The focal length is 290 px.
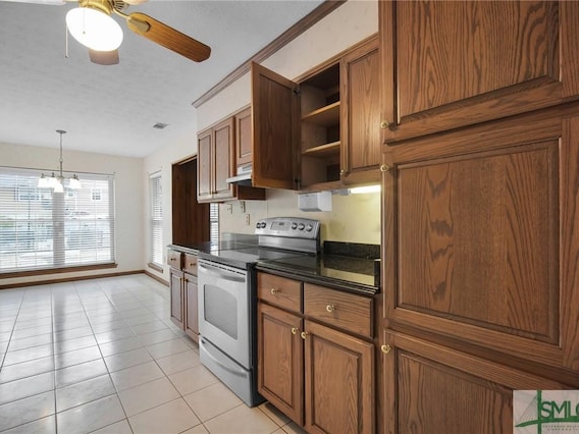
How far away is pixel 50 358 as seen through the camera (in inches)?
103

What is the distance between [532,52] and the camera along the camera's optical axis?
76 centimetres

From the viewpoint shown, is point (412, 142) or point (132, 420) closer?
point (412, 142)

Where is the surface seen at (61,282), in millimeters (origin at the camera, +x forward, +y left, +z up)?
(5578, 4393, -1269)

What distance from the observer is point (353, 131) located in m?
1.64

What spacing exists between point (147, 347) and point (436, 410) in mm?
2726

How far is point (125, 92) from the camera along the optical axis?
3125 millimetres

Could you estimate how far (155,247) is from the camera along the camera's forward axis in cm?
601

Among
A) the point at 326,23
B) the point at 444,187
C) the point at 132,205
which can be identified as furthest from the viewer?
the point at 132,205

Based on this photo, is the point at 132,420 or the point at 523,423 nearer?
the point at 523,423

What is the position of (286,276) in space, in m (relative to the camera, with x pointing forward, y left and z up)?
(1.57, 0.01, -0.33)

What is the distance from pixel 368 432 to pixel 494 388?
0.60 m

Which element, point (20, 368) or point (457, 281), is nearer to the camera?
point (457, 281)

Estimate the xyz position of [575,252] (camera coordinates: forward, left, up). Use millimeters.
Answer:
(693, -696, -85)

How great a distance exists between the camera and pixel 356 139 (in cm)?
163

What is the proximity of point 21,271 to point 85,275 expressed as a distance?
953 millimetres

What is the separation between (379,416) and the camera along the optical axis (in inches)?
46.3

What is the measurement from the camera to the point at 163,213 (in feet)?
17.7

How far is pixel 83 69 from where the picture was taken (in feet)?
8.71

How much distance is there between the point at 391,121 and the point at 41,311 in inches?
197

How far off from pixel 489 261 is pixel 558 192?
0.24 meters

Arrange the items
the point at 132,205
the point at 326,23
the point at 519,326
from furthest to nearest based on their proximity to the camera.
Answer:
the point at 132,205 → the point at 326,23 → the point at 519,326

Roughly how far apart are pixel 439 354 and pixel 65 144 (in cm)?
650
